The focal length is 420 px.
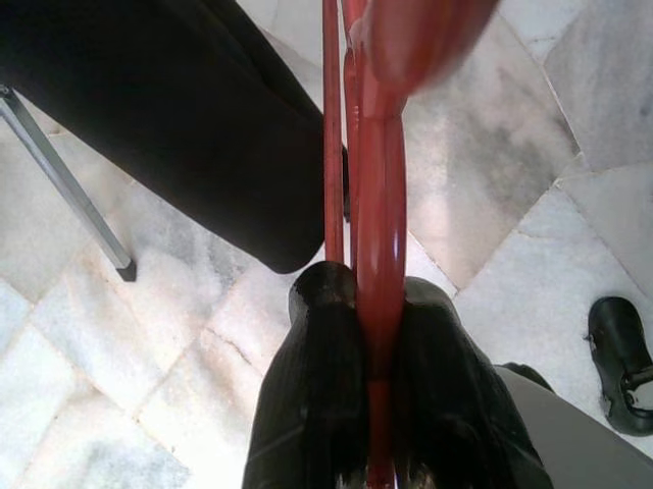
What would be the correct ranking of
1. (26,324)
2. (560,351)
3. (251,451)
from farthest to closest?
1. (26,324)
2. (560,351)
3. (251,451)

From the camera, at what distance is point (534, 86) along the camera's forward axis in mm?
641

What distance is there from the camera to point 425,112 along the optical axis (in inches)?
25.87

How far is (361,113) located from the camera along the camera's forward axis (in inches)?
2.62

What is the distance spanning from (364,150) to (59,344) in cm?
82.2

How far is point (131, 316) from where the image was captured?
0.698 meters

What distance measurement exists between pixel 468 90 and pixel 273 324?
0.480 m

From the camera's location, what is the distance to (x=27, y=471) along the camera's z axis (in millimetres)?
719

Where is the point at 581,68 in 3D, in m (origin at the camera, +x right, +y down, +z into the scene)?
(0.386, -0.267, 0.636)

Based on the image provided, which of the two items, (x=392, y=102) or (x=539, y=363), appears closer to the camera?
(x=392, y=102)

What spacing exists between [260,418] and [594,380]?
704mm

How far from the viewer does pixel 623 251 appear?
62.3cm

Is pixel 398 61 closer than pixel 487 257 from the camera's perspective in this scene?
Yes

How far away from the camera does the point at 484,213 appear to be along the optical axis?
63.3 cm

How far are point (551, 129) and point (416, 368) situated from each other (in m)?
0.691

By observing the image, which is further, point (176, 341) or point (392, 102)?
point (176, 341)

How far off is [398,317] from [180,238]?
0.675m

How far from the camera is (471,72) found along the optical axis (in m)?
0.650

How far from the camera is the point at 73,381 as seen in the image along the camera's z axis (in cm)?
71.0

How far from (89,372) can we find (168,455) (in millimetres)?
196

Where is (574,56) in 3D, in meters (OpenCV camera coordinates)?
(0.377, -0.285, 0.635)

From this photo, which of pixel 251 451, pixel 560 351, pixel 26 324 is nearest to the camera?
pixel 251 451

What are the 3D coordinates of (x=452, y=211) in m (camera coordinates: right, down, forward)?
(0.188, -0.048, 0.636)
